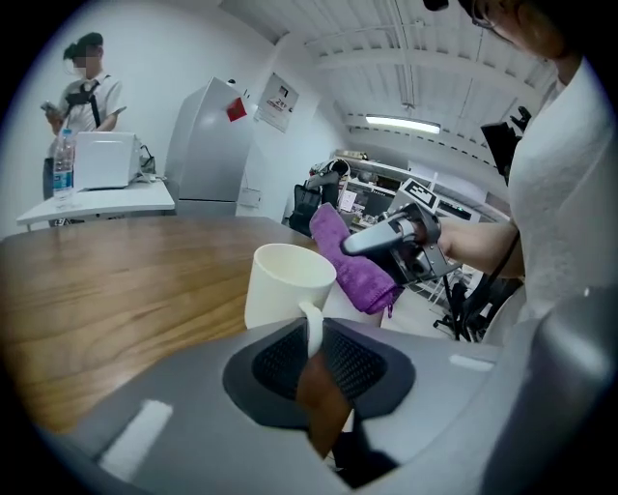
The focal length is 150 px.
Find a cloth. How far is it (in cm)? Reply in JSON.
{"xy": [370, 287], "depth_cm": 15.1}
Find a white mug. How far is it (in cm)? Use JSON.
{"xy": [293, 269], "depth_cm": 15.2}
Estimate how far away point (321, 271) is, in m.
0.149
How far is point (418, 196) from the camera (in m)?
0.198
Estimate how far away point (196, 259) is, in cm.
23.5
